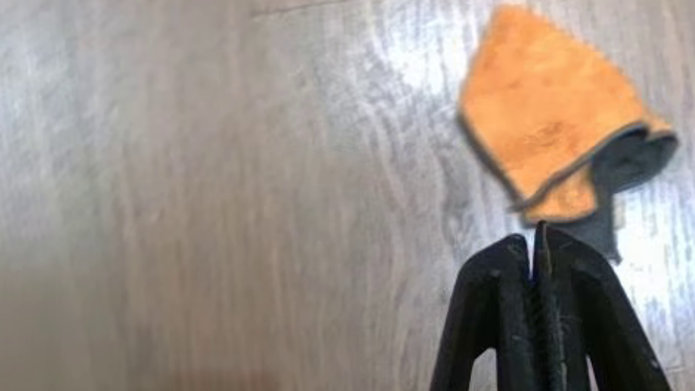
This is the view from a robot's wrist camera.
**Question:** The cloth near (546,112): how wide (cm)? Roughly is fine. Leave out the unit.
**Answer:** 15

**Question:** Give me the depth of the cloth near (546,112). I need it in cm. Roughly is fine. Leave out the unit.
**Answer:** 64

